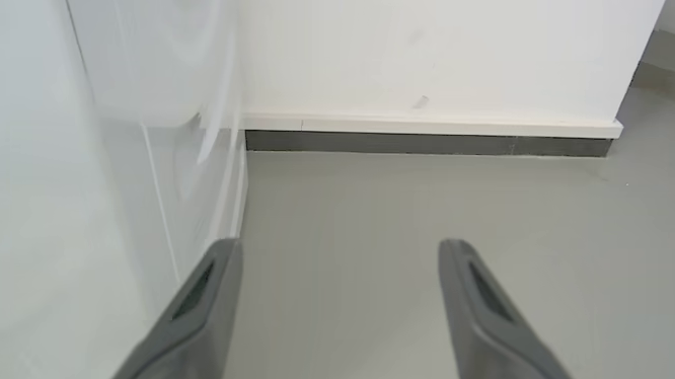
depth check: the spot at pixel column 165, row 368 vs the spot at pixel column 606, row 343, which is farther
=> spot at pixel column 606, row 343
depth check: the spot at pixel column 176, row 322 vs the spot at pixel column 140, row 82, which is farther
=> spot at pixel column 140, row 82
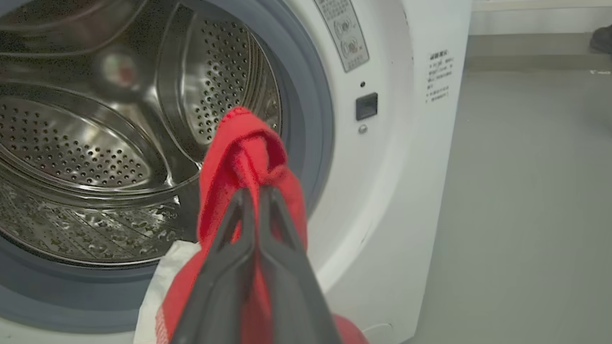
depth check: the spot at pixel column 228, row 88 vs the spot at pixel column 7, row 270, which is farther
=> spot at pixel column 228, row 88
depth check: the spot at pixel column 397, row 265 vs the spot at pixel column 30, row 295, which is farther
=> spot at pixel column 397, row 265
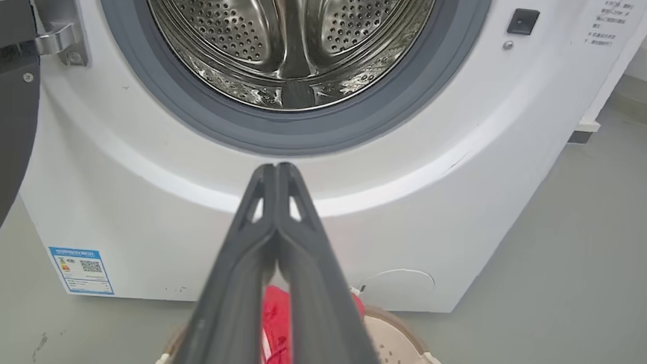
depth check: the spot at pixel column 76, row 249 vs the spot at pixel column 399, row 303, which is farther
=> spot at pixel column 399, row 303
depth check: the spot at pixel column 191, row 191 vs the spot at pixel column 615, row 208, which is farther
=> spot at pixel column 615, row 208
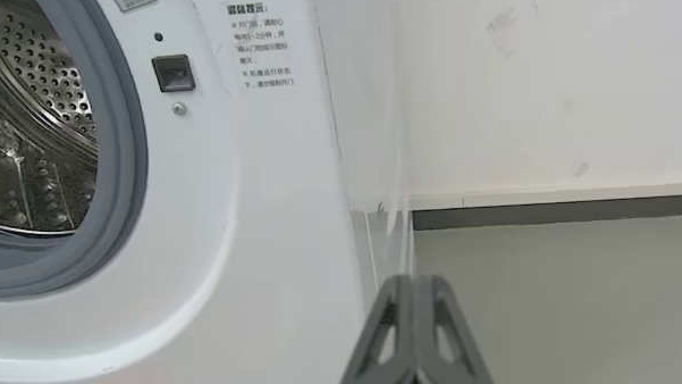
depth check: the spot at pixel column 647, row 381 vs the spot at pixel column 665, row 43, which is farther
=> spot at pixel column 665, row 43
depth check: the spot at pixel column 498, row 182 vs the spot at pixel column 600, row 298, which is farther
=> spot at pixel column 498, row 182
